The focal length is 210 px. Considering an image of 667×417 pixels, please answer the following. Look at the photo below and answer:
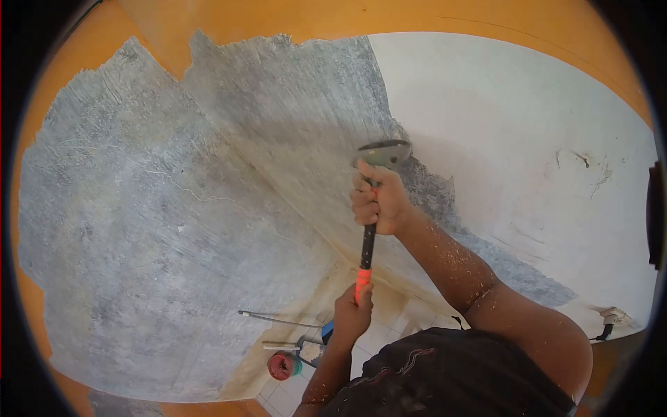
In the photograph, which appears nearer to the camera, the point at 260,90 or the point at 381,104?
the point at 381,104

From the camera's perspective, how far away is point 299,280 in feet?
5.045

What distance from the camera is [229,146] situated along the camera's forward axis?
2.613 ft

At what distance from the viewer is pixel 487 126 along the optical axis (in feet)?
7.354

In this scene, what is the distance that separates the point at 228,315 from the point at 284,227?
0.685 metres

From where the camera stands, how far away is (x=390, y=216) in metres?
0.312

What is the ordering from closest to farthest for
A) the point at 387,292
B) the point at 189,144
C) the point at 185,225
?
the point at 189,144 → the point at 185,225 → the point at 387,292

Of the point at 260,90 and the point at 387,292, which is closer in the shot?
the point at 260,90

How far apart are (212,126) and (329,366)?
2.881 ft

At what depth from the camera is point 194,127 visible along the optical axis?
64.1 cm

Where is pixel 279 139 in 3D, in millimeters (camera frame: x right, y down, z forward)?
(-157, -204, 536)

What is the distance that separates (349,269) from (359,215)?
6.003ft

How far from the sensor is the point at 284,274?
1391 mm

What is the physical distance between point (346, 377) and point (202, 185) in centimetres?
85.3

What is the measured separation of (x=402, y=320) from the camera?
1656mm

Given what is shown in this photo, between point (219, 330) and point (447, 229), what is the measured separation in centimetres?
142.1

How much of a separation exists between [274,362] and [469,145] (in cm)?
334.6

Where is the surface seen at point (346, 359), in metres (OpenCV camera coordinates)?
(0.018, 0.275, 0.342)

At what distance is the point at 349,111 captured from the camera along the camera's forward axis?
296mm

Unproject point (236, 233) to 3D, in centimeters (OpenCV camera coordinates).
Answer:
(-50.9, 8.9, 99.0)

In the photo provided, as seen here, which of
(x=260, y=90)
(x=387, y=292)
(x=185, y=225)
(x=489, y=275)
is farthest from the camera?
(x=387, y=292)

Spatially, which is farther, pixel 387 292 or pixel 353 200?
pixel 387 292

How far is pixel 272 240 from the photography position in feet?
3.918
